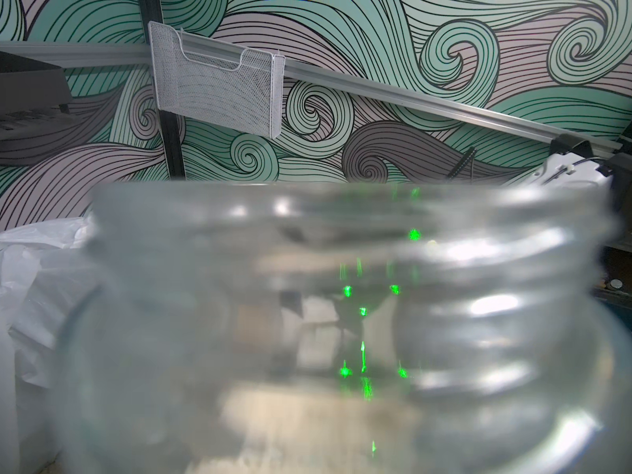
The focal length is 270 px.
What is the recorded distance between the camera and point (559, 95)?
52.9cm

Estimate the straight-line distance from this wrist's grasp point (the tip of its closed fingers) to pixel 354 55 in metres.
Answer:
0.64

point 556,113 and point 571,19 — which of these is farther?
point 556,113

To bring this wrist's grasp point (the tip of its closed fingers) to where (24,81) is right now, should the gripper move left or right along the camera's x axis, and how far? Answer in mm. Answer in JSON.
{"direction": "left", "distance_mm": 337}

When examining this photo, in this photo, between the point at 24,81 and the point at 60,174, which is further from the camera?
the point at 60,174

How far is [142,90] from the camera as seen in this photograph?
0.66m

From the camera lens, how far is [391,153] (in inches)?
25.85

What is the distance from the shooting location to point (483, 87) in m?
0.55

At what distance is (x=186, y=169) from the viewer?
0.81m

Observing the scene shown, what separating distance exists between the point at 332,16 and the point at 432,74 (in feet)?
0.78

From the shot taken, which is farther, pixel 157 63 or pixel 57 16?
pixel 157 63

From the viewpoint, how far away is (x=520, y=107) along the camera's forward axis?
55.2 centimetres

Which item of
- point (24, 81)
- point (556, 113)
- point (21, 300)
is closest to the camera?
point (21, 300)

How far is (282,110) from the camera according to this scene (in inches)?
26.20

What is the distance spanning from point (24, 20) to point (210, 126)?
341 mm

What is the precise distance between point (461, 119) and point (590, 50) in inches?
9.49

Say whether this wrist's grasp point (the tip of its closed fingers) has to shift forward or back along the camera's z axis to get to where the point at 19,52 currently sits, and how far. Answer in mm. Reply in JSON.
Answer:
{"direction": "forward", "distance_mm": 328}

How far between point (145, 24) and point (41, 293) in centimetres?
62.6

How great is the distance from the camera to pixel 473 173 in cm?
63.2

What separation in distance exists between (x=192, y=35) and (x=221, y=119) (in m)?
0.15

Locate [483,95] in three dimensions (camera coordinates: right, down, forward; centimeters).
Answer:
(36.1, -28.5, 55.8)

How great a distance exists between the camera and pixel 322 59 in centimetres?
59.4

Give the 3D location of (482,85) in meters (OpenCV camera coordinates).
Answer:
(0.353, -0.300, 0.550)

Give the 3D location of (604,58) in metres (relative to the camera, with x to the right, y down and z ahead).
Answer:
(0.556, -0.321, 0.487)

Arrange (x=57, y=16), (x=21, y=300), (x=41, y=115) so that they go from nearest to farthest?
1. (x=21, y=300)
2. (x=41, y=115)
3. (x=57, y=16)

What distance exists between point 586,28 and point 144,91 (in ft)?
3.06

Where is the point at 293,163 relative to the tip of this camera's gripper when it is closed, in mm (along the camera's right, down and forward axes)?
(-64, -237, 635)
